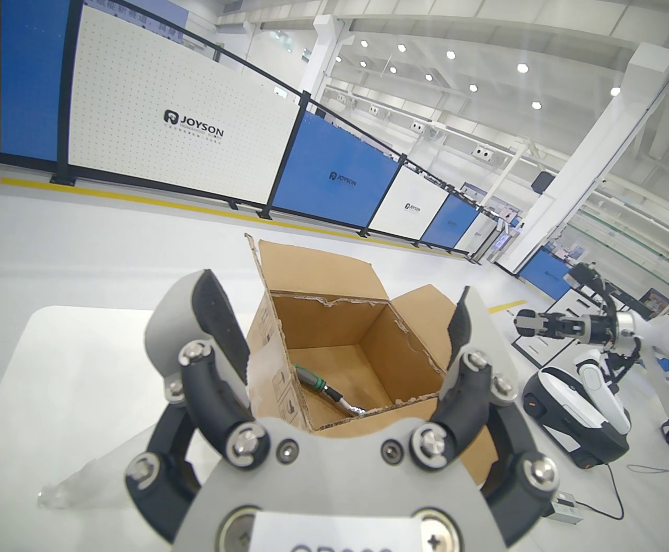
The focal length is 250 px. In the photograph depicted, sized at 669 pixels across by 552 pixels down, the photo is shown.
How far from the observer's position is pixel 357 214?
320.5 cm

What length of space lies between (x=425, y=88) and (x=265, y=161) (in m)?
8.580

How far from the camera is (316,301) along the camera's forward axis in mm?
496

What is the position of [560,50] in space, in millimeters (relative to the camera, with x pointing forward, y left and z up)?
(5288, -5336, 5486)

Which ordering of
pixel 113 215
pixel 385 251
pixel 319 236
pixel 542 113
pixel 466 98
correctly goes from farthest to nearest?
pixel 466 98
pixel 542 113
pixel 385 251
pixel 319 236
pixel 113 215

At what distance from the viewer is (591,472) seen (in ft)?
5.089

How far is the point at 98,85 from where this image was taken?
1369mm

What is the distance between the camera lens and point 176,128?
1.735 meters

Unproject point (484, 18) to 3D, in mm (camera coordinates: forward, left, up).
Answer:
(5737, -3671, 6581)

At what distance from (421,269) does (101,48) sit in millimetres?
3570

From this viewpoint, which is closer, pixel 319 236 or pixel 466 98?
pixel 319 236

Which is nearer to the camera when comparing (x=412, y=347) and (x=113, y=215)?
(x=412, y=347)

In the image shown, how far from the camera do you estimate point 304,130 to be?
7.259 feet

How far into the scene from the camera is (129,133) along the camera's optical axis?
1.612 meters

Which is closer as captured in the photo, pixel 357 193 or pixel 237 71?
pixel 237 71

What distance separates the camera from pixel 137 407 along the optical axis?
1.105ft

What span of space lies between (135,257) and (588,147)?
24.575 feet

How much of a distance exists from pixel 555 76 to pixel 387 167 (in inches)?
271.55

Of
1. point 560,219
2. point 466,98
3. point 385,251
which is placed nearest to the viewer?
point 385,251

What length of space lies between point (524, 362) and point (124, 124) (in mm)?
4012

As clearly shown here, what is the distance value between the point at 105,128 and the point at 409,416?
7.670ft

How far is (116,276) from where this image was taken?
1201mm

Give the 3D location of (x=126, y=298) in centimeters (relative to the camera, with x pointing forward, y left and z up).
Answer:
(113.8, 101.2, -10.4)
